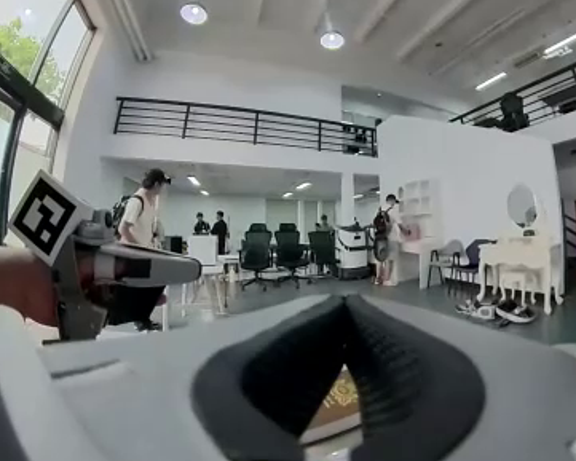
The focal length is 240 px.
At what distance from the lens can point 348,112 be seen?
20.239 ft

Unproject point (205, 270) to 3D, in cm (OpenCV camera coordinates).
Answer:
(-74.9, 36.9, 223.6)

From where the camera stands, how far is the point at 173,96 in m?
4.684

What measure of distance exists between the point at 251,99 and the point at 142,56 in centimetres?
280.1

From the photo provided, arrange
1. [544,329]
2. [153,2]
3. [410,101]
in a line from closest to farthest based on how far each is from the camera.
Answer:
[544,329], [153,2], [410,101]

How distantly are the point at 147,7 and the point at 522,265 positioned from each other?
8611 mm

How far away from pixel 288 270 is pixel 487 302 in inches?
154.37

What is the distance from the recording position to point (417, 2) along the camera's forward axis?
344.7 centimetres

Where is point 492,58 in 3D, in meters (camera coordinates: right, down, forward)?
(5.904, -4.943, 4.183)

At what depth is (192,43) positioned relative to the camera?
4609mm

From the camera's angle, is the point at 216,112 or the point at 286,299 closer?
the point at 286,299

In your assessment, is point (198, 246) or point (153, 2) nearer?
point (198, 246)

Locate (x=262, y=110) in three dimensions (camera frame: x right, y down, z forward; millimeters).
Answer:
(-681, -2694, 5123)

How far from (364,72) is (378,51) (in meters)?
1.051

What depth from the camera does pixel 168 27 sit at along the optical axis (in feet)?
14.511

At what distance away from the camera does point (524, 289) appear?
2.095 metres

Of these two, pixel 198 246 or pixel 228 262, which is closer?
pixel 198 246

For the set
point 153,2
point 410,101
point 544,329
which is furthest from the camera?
point 410,101

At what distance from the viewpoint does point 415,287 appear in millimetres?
3816

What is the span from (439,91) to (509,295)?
278.00 inches

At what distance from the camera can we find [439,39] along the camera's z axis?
4.275 metres

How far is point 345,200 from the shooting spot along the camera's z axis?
5.572m

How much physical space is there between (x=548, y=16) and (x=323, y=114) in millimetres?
6614
